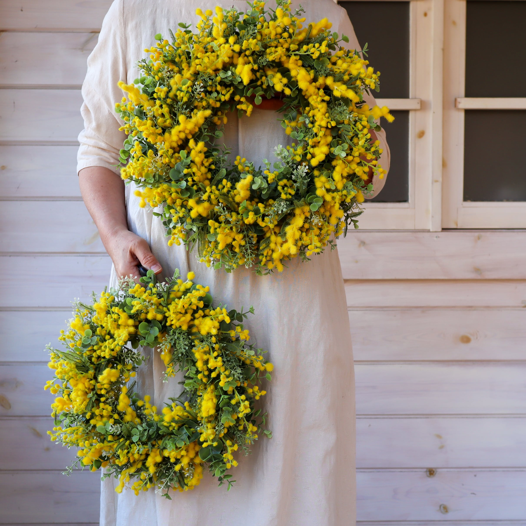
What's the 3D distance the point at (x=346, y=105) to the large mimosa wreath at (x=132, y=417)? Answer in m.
0.66 m
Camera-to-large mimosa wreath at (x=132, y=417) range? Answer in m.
1.27 m
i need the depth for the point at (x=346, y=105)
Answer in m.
1.26 m
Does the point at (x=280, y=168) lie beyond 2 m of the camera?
Nope
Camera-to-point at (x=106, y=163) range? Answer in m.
1.37 m
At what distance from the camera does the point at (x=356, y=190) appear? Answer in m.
1.27 m
